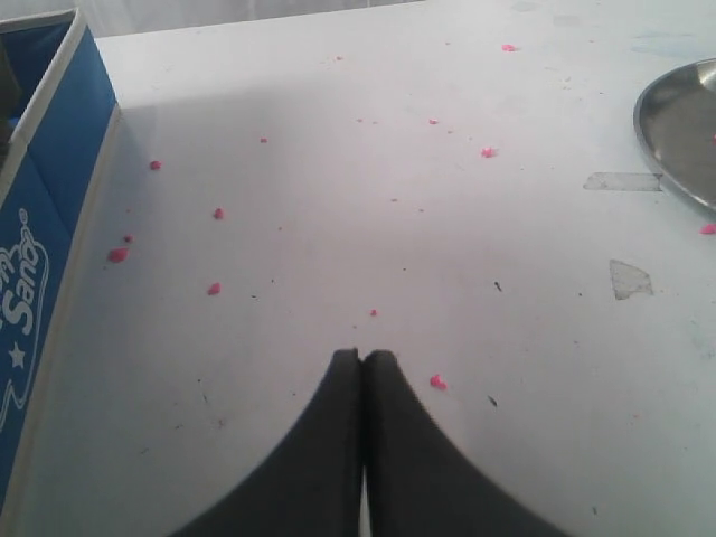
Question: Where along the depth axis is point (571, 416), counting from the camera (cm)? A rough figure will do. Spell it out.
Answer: Twenty-five centimetres

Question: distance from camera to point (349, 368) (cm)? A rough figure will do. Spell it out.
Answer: Ten centimetres

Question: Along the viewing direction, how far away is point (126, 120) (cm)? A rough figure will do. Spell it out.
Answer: Forty-nine centimetres

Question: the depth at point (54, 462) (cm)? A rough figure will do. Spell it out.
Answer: Twenty-five centimetres

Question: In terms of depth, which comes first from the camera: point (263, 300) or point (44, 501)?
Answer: Point (44, 501)

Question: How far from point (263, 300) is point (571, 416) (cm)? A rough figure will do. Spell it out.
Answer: Seventeen centimetres

